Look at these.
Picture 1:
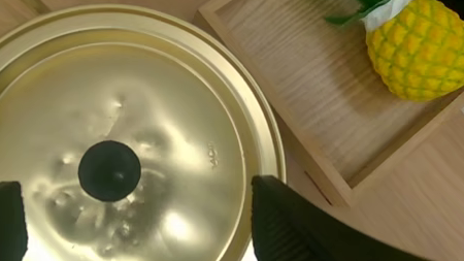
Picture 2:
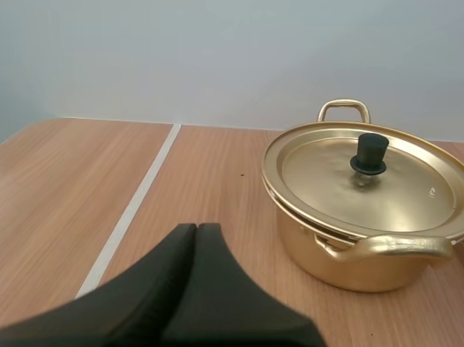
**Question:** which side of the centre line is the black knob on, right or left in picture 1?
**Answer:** left

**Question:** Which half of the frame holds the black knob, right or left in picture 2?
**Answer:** right

